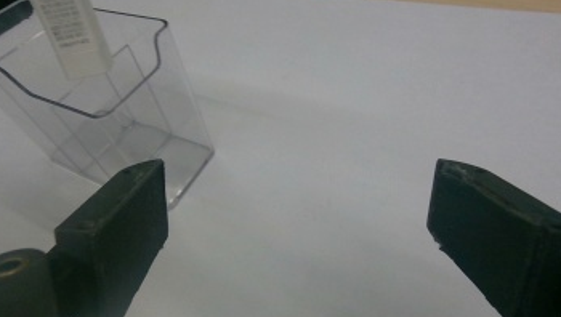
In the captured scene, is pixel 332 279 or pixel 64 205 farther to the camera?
pixel 64 205

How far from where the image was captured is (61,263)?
0.063 m

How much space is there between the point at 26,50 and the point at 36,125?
0.047 m

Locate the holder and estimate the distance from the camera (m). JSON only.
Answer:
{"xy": [106, 117], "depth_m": 0.157}

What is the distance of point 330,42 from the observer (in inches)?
12.50

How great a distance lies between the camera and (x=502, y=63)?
0.274m

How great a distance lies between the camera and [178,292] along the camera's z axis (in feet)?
0.617

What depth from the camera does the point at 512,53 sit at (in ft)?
0.917

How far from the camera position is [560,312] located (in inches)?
2.26

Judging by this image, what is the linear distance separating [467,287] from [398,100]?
0.138 m

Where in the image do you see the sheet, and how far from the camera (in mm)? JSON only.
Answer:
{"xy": [359, 103], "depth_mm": 264}

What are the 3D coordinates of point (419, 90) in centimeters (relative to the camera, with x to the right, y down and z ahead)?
(10.4, -5.1, 26.6)

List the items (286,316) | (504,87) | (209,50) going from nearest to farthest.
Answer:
(286,316) → (504,87) → (209,50)

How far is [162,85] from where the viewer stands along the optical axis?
0.182 metres

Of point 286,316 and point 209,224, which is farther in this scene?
point 209,224

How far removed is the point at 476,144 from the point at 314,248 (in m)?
0.126

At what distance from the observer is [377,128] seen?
246 millimetres

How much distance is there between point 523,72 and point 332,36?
0.153m

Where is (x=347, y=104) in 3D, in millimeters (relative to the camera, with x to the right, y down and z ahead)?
(50, -40, 265)
